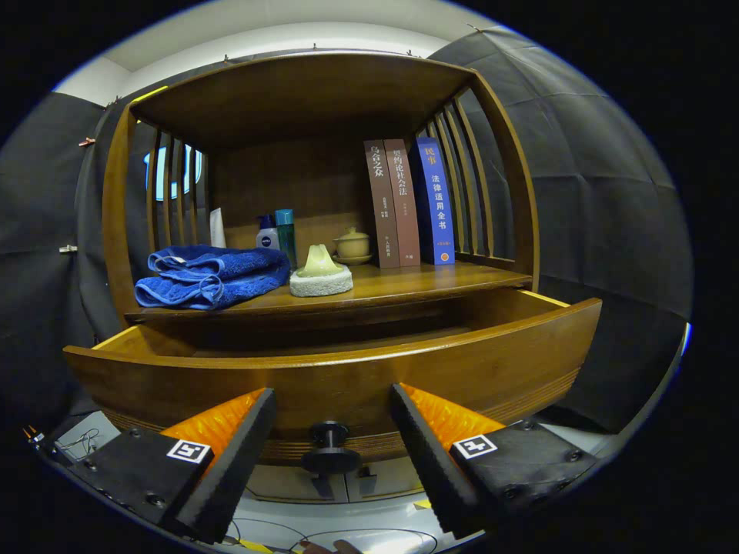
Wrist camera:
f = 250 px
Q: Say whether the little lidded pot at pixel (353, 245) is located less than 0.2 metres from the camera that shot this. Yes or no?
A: no
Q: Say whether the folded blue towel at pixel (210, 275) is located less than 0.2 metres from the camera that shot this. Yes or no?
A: no
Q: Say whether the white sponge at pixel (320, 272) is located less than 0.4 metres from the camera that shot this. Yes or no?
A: yes
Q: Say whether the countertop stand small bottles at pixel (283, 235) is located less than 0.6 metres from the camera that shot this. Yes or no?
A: yes
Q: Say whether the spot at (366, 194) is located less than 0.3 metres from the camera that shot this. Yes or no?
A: no
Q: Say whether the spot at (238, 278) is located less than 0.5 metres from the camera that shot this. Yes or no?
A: yes
